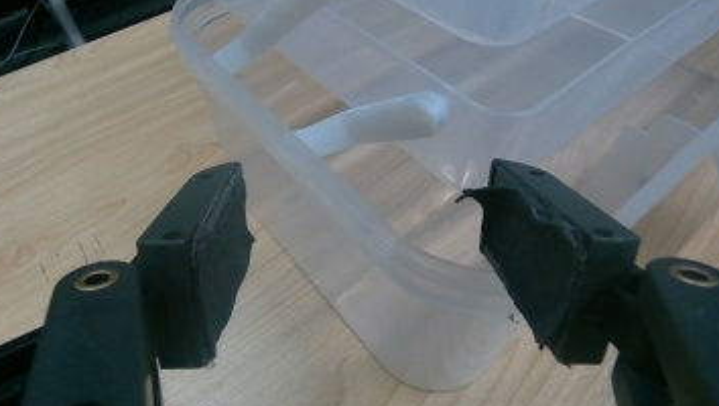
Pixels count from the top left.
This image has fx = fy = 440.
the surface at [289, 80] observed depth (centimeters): 32
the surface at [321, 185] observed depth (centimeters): 13
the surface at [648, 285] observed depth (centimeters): 7
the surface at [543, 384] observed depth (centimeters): 19
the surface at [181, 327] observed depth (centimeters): 8
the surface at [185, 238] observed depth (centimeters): 8
